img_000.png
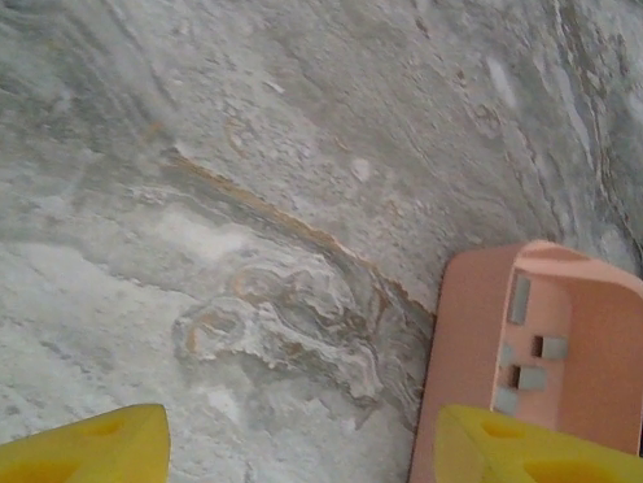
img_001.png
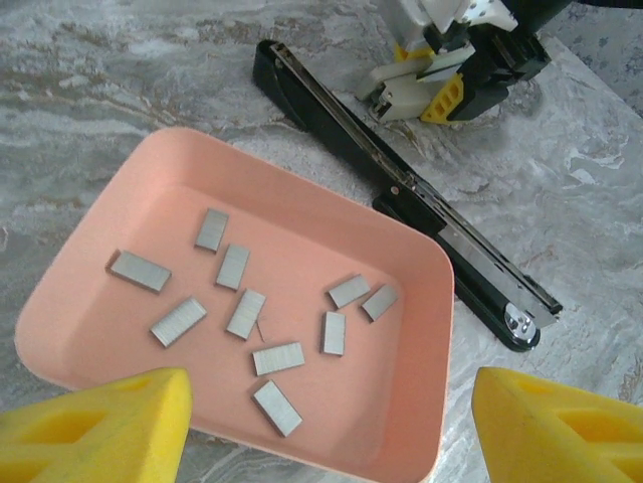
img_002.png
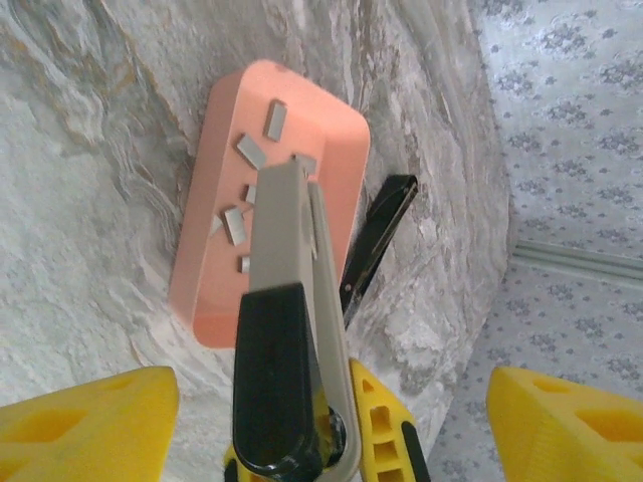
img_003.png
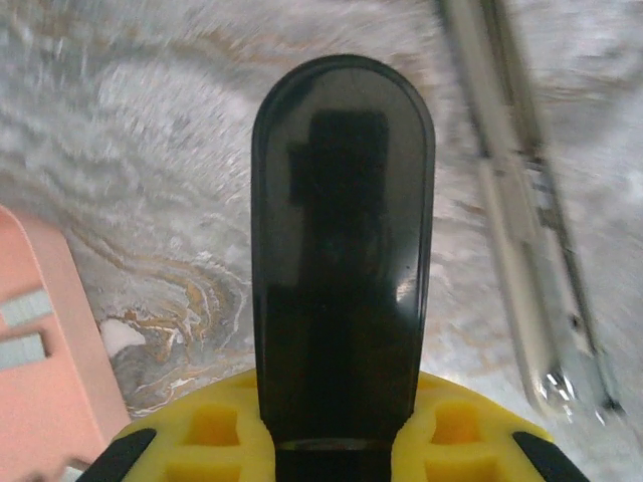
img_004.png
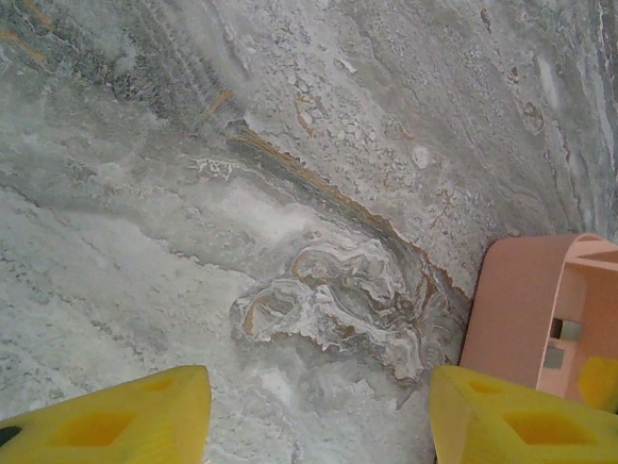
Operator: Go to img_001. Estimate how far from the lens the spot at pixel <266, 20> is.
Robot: I'd estimate 13.2 inches.
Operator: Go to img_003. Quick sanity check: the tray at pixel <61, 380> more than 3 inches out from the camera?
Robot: Yes
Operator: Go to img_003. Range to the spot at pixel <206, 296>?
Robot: Estimated at 7.7 inches.
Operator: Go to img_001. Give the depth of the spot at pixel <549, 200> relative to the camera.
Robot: It's about 14.6 inches away.
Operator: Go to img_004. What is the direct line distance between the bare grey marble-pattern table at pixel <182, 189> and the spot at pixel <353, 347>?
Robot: Approximately 3.8 inches.
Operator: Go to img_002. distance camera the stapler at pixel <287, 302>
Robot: About 5.7 inches.
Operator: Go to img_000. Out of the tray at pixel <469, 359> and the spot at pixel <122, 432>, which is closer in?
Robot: That would be the spot at pixel <122, 432>.
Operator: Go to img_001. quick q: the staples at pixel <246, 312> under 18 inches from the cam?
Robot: Yes
